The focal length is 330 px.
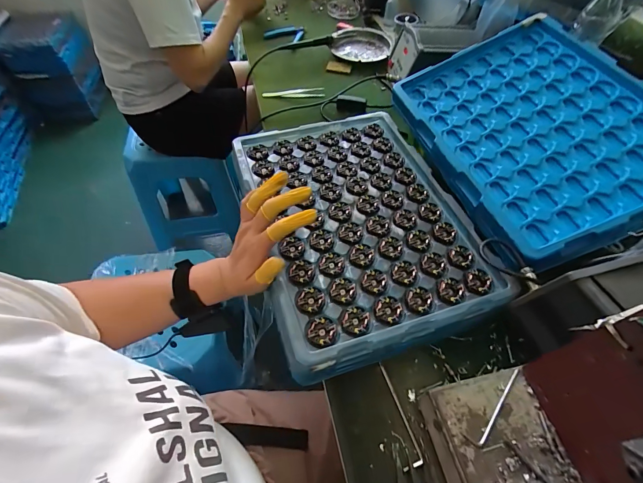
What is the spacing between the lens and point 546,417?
30.3cm

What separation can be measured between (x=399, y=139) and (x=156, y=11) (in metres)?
0.582

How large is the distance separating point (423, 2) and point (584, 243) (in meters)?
0.685

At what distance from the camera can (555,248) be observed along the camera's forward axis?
371 mm

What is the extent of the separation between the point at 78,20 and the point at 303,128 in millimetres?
1944

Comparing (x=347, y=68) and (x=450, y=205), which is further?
(x=347, y=68)

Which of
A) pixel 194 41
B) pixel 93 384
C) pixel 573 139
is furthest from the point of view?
pixel 194 41

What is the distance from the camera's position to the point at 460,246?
421 mm

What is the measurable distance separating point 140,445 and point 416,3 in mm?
944

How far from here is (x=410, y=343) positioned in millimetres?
363

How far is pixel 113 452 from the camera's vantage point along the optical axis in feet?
0.697

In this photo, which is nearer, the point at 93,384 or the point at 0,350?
the point at 0,350

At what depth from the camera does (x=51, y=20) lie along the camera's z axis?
1.800 m

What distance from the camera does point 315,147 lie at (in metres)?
0.526

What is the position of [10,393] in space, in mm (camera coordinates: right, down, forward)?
(-179, 88, 189)

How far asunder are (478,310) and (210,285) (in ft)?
1.042

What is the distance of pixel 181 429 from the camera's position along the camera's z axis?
26.0 cm

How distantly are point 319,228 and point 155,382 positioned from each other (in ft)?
0.814

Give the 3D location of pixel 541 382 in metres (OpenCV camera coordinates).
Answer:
(0.207, 0.132, 0.309)

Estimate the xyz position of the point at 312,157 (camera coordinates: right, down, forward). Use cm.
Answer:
(-1.4, -13.1, 51.2)

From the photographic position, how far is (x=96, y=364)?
9.98 inches

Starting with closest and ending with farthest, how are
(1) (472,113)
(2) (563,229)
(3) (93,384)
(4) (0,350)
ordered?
1. (4) (0,350)
2. (3) (93,384)
3. (2) (563,229)
4. (1) (472,113)

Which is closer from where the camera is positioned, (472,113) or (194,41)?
(472,113)
